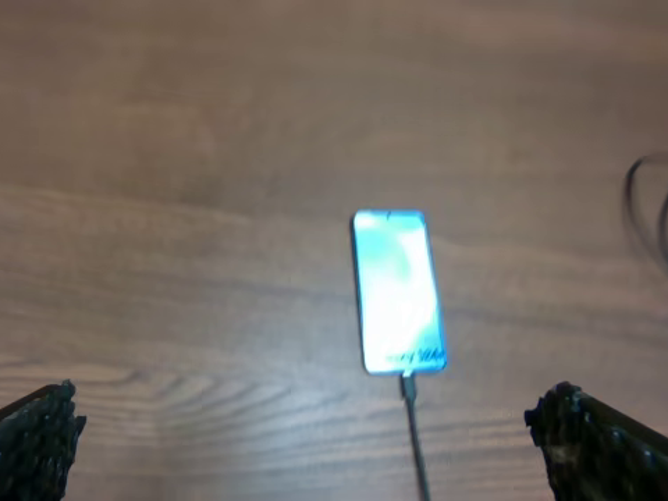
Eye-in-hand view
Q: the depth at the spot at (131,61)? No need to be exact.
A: About 50cm.
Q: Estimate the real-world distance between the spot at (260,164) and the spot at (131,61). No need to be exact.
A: About 20cm.
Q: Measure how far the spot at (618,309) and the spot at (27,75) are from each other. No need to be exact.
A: About 67cm.
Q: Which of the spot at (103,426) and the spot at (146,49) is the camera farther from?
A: The spot at (146,49).
